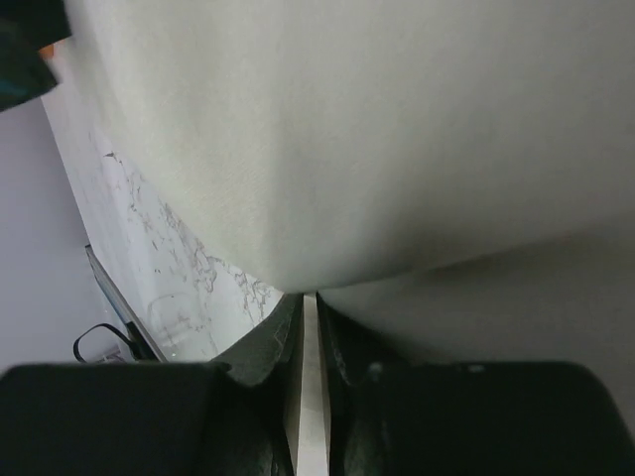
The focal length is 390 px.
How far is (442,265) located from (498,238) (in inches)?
0.72

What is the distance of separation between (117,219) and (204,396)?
43.8 cm

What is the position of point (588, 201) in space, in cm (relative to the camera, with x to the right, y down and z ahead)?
(5.4, -0.7, 7.6)

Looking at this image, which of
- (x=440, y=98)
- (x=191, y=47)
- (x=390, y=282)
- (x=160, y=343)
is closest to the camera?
(x=440, y=98)

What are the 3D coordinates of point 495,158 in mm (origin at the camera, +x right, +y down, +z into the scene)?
(40, -18, 85)

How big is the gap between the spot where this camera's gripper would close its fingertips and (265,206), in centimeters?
3.9

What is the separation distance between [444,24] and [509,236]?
50 mm

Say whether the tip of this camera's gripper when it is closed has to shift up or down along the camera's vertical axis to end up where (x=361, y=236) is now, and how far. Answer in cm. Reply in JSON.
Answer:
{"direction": "up", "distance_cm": 2.1}

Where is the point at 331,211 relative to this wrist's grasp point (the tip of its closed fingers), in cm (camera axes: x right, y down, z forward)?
(0.7, -3.0, -2.0)

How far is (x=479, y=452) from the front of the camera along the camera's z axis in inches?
1.16

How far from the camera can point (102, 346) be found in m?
0.848

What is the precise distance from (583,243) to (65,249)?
0.805 metres

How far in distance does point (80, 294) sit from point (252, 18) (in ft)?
2.609

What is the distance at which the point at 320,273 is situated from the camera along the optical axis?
0.144 m

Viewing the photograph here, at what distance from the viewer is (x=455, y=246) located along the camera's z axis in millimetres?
101

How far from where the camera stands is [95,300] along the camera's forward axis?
2.596 feet

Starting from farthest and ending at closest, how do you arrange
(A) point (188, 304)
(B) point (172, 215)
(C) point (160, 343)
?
1. (C) point (160, 343)
2. (A) point (188, 304)
3. (B) point (172, 215)

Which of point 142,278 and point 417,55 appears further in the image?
point 142,278

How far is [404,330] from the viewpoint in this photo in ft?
0.404

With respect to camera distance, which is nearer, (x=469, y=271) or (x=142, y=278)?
(x=469, y=271)

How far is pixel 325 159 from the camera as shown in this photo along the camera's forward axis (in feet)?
0.404

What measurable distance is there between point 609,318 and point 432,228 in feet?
0.141

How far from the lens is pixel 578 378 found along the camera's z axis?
3.3 cm

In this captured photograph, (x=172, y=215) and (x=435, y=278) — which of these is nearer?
(x=435, y=278)

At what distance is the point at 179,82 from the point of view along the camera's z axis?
176 millimetres

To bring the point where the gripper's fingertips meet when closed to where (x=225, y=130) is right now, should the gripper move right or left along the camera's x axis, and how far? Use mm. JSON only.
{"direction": "left", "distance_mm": 35}

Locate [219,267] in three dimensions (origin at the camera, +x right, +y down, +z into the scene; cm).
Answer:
(-6.0, 1.8, 24.3)
